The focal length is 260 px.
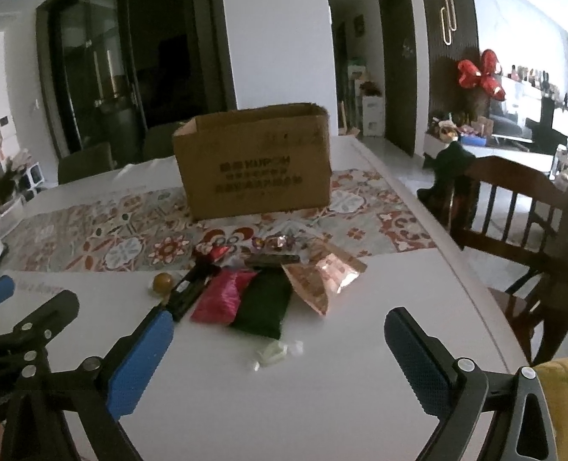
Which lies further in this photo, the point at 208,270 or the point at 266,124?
the point at 266,124

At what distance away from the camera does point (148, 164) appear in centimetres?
78.2

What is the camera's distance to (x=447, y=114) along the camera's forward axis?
200.1 cm

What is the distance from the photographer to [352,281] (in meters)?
0.278

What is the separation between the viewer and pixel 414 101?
7.595 ft

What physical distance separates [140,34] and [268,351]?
1.961 metres

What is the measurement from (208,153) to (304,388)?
31.7 cm

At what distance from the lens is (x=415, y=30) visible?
178.4cm

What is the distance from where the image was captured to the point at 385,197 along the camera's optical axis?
429 mm

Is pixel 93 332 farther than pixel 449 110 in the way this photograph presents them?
No

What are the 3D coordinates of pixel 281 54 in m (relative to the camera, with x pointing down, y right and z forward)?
(-0.992, -0.009, 1.235)

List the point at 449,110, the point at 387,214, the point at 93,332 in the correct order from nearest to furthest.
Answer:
the point at 93,332 < the point at 387,214 < the point at 449,110

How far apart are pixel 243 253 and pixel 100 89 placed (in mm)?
1938

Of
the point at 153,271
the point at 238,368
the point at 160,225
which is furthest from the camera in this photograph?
the point at 160,225

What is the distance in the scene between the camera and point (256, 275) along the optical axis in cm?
28.1

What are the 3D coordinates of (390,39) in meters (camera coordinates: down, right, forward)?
(-2.412, 1.356, 2.436)

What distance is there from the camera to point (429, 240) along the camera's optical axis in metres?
0.320

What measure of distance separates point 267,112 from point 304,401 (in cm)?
45.3

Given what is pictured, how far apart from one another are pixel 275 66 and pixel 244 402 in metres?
1.534

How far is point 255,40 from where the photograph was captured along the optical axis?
117.8cm

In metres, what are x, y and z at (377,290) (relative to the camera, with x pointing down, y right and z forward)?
(0.064, 0.100, 0.264)

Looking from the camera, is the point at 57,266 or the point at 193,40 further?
the point at 193,40

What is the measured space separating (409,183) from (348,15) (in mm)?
3335
